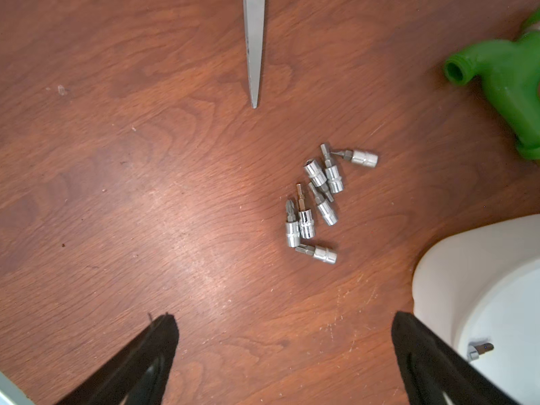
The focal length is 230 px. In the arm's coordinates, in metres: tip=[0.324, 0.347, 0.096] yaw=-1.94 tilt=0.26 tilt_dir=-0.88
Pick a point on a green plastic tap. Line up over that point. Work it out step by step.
Green plastic tap: pixel (528, 63)
Spot straight below the gripper: (274, 241)
Gap right in the picture ≈ 0.161 m
Gap up in the picture ≈ 0.117 m
Picture right, in the arm's axes = (cos(yaw), sin(yaw)) = (cos(-1.94), sin(-1.94)) = (-0.361, -0.933)
Picture up, in the arm's axes = (-sin(yaw), cos(yaw)) = (0.933, -0.361)
Move = gap right × picture right + gap up × picture up = 0.161 × (-0.361, -0.933) + 0.117 × (0.933, -0.361) = (0.051, -0.192) m
New position = tip + move = (0.324, 0.347) + (0.051, -0.192) = (0.375, 0.155) m
Length of the move = √(0.051² + (-0.192)²) = 0.199 m
Lined up already (within 0.02 m)? 0.199 ≥ 0.02, so no
